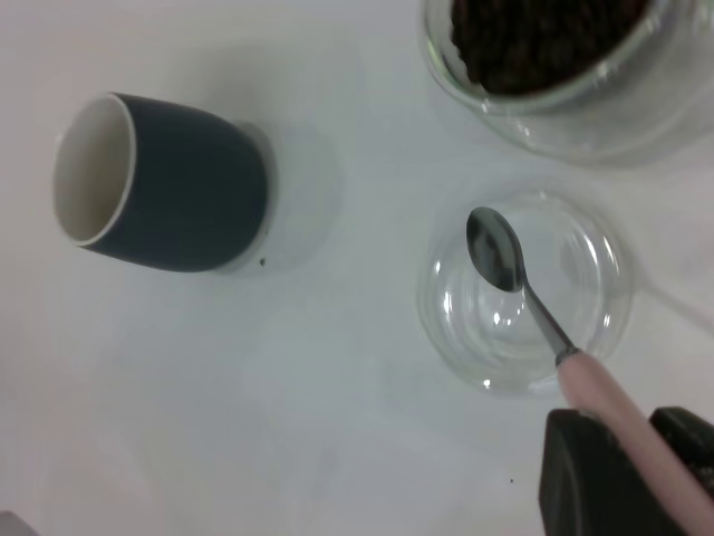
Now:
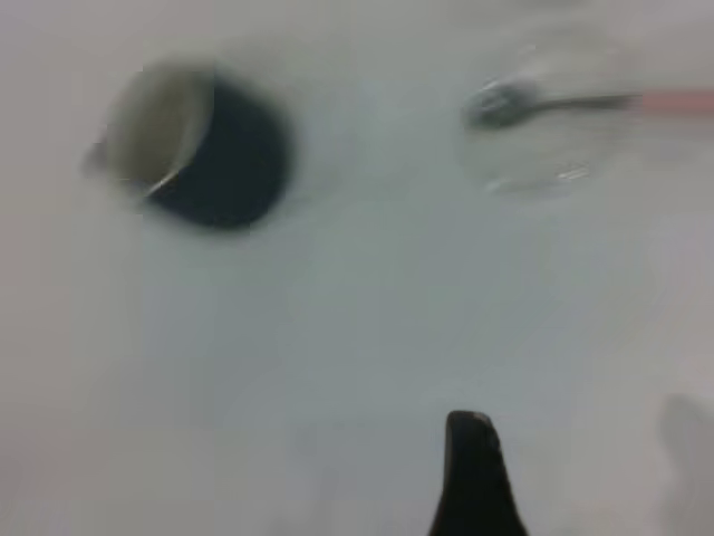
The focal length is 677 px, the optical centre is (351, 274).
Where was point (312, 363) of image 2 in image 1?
[228, 441]
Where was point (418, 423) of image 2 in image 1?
out of view
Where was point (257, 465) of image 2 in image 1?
[164, 510]
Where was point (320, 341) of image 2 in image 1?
[239, 423]
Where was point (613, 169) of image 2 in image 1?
[559, 399]
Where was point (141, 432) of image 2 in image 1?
[89, 421]
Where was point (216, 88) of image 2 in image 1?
[149, 156]
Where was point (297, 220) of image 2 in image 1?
[251, 282]
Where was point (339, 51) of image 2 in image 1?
[335, 102]
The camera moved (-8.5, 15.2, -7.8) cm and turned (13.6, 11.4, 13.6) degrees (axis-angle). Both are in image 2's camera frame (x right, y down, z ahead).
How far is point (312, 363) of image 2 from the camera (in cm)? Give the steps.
Same point in image 1: (228, 441)
Lens distortion: small
With the camera's turn undone = (228, 441) rotated by (-13.6, -11.4, -13.6) degrees = (134, 687)
Parallax in y = 687 - 363 = 324 px
Pixels from centre = 687 - 274 = 413 px
Depth = (focal length · move down - pixels from centre · move ahead) / parallax = (677 · 15.2 - 413 · (-7.8)) / 324 = (10290.4 - (-3221.4)) / 324 = 13511.8 / 324 = 41.7 cm
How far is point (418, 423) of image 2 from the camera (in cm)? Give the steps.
Same point in image 1: out of view, so can't triangulate
Depth by eye ≈ 37.6 cm
